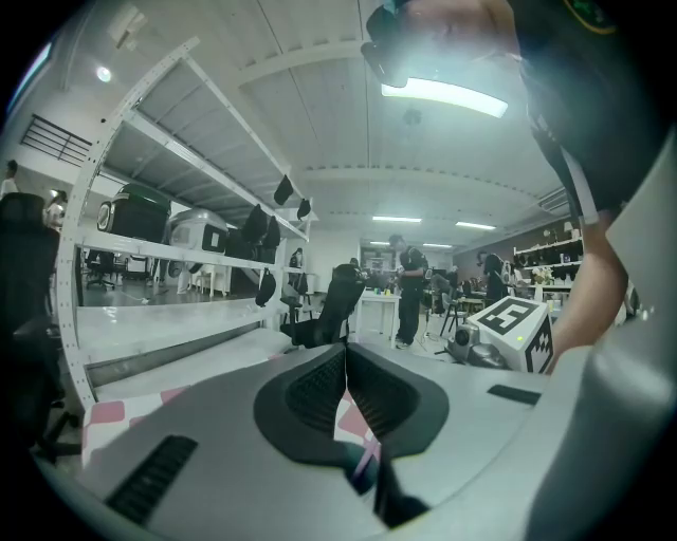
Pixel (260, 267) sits 1.13 meters from the camera.
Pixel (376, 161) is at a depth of 2.33 meters.
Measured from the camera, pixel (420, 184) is 2.68 meters away.
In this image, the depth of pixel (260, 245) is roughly 1.27 meters.
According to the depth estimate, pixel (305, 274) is 1.94 meters from the camera.
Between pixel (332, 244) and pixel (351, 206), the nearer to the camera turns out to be pixel (351, 206).
